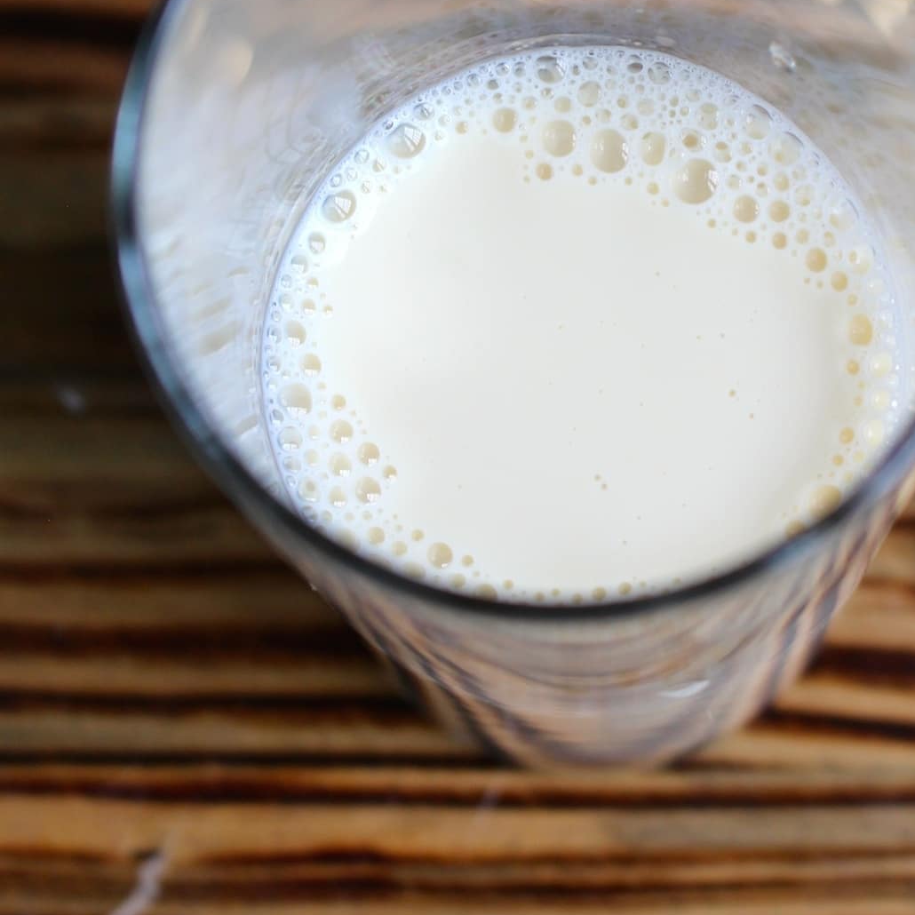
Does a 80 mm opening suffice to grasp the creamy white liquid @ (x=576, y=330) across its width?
Yes.
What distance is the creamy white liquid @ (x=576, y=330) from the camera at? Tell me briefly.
Depth: 314 mm.
